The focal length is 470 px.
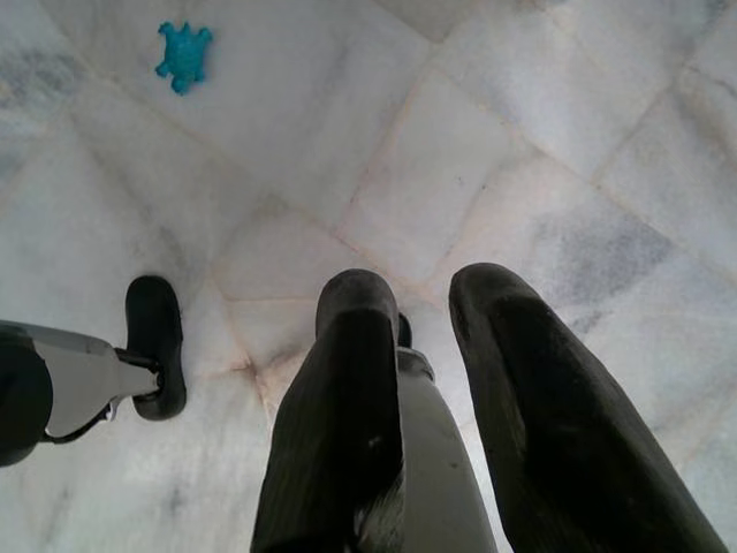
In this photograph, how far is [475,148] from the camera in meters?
0.625

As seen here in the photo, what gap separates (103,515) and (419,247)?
1.903ft

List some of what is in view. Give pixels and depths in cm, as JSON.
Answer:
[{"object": "floor tiles", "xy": [507, 104], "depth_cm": 62.4}]

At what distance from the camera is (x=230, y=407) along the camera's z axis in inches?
25.05

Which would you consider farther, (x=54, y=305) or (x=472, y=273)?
(x=54, y=305)

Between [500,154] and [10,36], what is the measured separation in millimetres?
692

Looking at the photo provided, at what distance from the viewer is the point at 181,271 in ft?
2.079

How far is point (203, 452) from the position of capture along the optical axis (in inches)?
25.14

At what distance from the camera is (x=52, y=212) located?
0.638m

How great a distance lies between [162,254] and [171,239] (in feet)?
0.077

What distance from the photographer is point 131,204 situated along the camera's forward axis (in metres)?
0.635

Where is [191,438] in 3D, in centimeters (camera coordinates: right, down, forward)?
(-24.8, 23.1, 63.9)

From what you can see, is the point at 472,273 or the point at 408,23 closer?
the point at 472,273

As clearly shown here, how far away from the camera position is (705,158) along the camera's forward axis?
2.024 feet

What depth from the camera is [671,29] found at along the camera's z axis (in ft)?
2.029

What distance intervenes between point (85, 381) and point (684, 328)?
0.716 m

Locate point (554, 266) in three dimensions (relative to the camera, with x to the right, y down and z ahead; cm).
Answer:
(25.1, -0.7, 63.1)
